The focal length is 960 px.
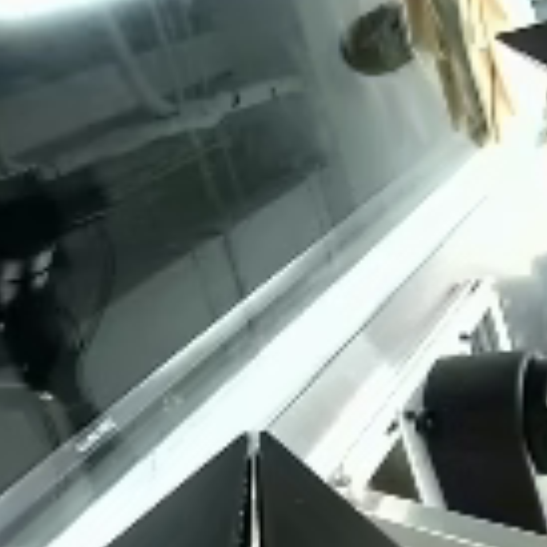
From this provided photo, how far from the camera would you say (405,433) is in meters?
0.64

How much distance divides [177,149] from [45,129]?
94 millimetres

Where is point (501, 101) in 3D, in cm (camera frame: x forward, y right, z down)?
(89.7, 20.9, -15.8)

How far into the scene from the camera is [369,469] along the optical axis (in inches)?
23.51

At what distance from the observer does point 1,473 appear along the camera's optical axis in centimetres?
37.6

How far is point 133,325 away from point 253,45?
208mm

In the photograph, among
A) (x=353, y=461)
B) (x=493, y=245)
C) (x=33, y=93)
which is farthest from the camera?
(x=493, y=245)

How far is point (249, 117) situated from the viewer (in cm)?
56.4

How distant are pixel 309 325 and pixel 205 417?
0.12 m

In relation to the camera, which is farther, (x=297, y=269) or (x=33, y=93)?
(x=297, y=269)

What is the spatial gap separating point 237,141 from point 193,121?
42 mm

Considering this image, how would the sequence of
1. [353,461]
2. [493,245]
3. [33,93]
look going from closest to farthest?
1. [33,93]
2. [353,461]
3. [493,245]

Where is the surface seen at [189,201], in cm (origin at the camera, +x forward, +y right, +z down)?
(50.5, -4.4, -3.8)

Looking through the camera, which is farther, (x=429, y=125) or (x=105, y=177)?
(x=429, y=125)

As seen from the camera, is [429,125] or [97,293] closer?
[97,293]

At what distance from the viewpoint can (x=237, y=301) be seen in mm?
532

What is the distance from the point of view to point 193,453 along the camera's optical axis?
1.571ft

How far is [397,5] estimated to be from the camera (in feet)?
2.52

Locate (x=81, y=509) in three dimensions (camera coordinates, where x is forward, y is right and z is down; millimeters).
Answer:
(410, -83, 102)

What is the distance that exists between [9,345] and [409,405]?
13.40 inches

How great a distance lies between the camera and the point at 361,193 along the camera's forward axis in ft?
2.23

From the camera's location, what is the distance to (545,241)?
104.1 cm

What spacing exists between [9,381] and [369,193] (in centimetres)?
36.4
